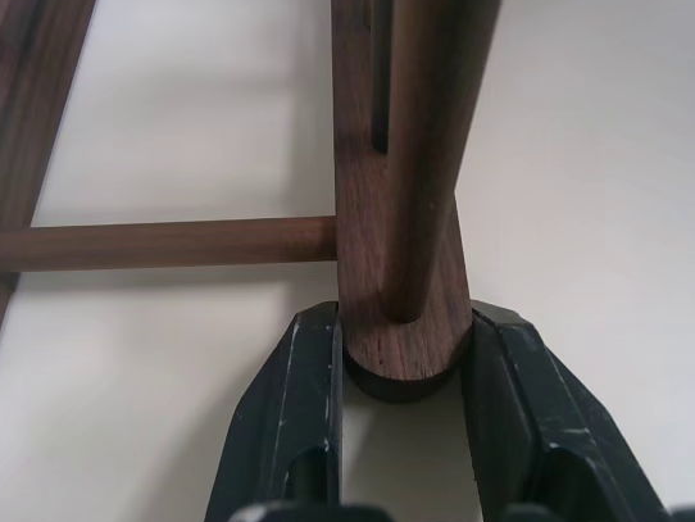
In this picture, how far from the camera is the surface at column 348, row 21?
4.9 inches
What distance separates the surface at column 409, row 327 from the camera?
3.4 inches
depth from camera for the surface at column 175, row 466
3.9 inches
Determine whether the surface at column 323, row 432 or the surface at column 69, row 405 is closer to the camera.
The surface at column 323, row 432
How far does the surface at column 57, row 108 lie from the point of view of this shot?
5.9 inches
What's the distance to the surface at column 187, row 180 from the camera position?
5.3 inches
